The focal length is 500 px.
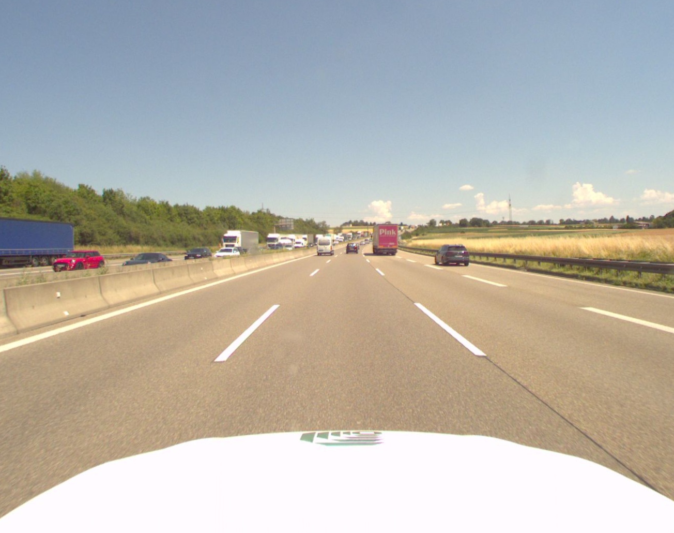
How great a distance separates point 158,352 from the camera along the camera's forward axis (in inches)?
289

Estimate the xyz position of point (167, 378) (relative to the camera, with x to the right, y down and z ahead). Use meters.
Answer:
(-1.95, 1.26, 5.83)

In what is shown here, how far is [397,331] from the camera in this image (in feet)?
28.6

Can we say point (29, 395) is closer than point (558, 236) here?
Yes

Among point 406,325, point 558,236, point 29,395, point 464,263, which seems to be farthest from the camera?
point 558,236

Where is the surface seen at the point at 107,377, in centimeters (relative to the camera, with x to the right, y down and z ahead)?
(-266, 126, 586)

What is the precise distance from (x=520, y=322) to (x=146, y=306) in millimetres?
8960

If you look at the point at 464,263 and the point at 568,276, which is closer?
the point at 568,276

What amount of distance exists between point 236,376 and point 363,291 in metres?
10.5

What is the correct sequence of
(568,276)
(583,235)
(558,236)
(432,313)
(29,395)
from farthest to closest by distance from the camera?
(558,236) → (583,235) → (568,276) → (432,313) → (29,395)

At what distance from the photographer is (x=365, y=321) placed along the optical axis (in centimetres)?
983

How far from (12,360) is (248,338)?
3.30m

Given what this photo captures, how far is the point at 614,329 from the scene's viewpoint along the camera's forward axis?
8.79 metres

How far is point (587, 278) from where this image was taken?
66.4 ft

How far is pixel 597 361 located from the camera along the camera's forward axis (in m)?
6.39

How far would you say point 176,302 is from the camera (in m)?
13.6

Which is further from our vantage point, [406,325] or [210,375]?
[406,325]

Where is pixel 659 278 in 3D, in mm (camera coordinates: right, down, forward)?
(10604, 374, 16571)

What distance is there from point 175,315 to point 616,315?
364 inches

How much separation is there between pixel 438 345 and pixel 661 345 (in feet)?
10.7

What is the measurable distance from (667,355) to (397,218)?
2191 inches

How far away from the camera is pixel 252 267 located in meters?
31.1

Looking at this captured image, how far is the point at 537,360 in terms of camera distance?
21.2ft
